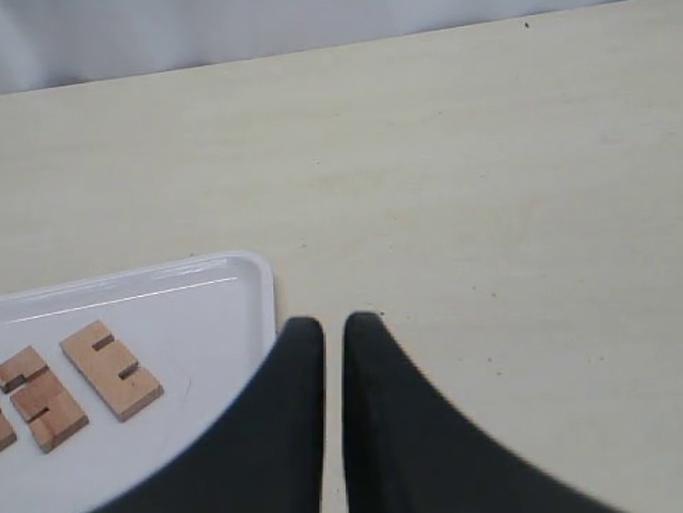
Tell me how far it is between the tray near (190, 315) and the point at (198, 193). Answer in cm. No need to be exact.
13 cm

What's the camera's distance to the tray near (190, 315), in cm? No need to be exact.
40 cm

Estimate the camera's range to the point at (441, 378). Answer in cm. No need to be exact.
34 cm

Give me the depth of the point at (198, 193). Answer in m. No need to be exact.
0.51 m

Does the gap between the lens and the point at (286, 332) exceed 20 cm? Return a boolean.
false

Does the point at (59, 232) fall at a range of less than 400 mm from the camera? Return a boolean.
false

